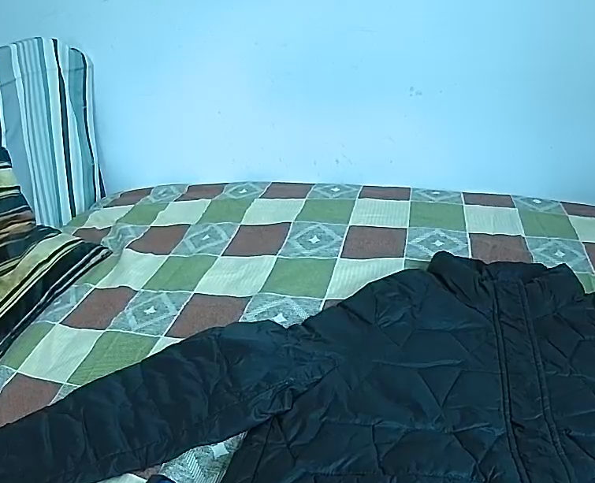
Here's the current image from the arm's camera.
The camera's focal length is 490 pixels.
Distance between point (270,343) and point (107,247) please
In cm, please.
I'd say 50.2 centimetres.
Now find how far point (169,291) is from point (543,427). In cm, please.
Just about 54.5 centimetres.
depth check: point (107,247) vs point (270,343), which is farther
Point (107,247) is further away.
What's the depth to point (169,291)? In cm, please.
Point (169,291) sits about 72.0 centimetres away.
please estimate depth for point (470,346)
In cm, please.
I'd estimate 50.6 centimetres.
Compute the depth of point (336,271) in camera coordinates. In cm, please.
71.2 centimetres from the camera.
